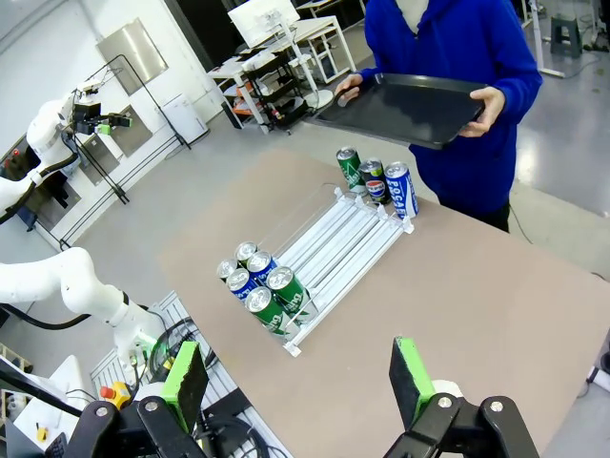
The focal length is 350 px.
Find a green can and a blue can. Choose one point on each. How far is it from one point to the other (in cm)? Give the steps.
Green can: at (282, 281), depth ≈ 60.7 cm
Blue can: at (240, 283), depth ≈ 64.8 cm
Gap across the image ≈ 8.4 cm
Depth gap = 64.8 − 60.7 = 4.1 cm
Distance = √(gap across the image² + depth gap²) = √(8.4² + 4.1²) = 9.3 cm
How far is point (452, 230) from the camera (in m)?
0.704
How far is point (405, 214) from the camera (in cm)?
75.8
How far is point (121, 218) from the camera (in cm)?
358.4
